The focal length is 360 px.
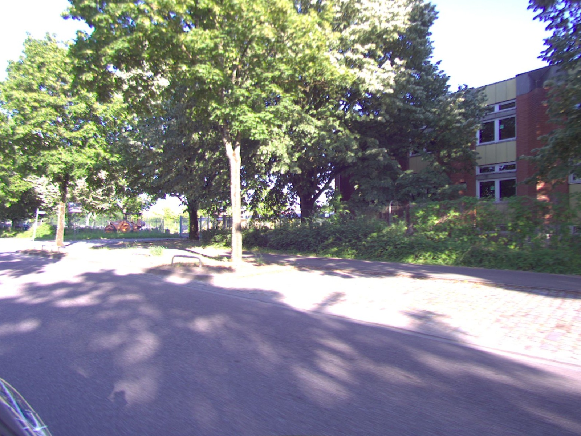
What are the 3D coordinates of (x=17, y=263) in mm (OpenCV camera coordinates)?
(-11358, 1864, 15338)

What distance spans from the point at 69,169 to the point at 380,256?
1939 cm

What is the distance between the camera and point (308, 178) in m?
18.8

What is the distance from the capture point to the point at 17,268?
44.0ft

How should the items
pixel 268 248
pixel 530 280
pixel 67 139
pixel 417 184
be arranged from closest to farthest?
pixel 530 280
pixel 417 184
pixel 268 248
pixel 67 139

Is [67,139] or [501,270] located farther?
[67,139]

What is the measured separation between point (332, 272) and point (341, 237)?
4.60m

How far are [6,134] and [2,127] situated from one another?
0.58m

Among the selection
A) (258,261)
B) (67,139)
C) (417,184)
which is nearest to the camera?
(258,261)

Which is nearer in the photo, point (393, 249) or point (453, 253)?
point (453, 253)

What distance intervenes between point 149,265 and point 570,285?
11.7m

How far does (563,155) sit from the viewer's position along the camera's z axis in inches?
475

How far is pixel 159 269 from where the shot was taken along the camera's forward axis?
11.2 meters

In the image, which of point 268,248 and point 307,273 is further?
point 268,248

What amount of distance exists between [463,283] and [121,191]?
27263mm

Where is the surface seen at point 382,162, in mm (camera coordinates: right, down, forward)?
(4403, -2582, 17288)

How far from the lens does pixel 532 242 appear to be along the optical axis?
33.8ft

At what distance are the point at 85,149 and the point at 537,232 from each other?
2298 centimetres

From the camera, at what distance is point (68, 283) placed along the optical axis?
9581 mm

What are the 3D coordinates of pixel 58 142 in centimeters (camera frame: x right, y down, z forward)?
(-1447, -458, 2292)

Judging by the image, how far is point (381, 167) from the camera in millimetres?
18030

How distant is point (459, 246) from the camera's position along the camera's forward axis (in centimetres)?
1195

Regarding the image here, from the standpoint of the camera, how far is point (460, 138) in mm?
16978
